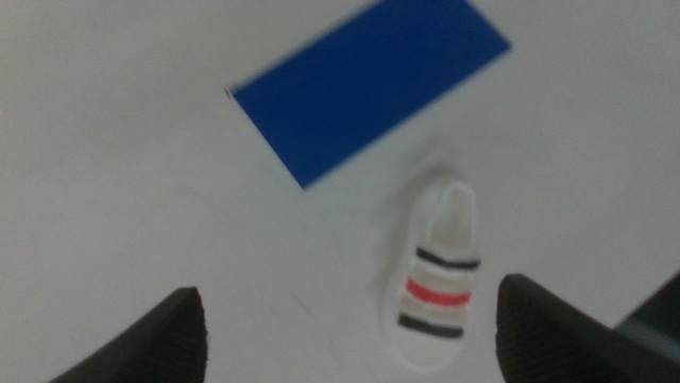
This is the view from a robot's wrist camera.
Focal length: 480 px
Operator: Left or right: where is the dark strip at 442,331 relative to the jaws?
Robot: From what I can see, right.
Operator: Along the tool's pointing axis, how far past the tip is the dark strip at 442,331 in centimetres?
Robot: Close to 13.7 cm.
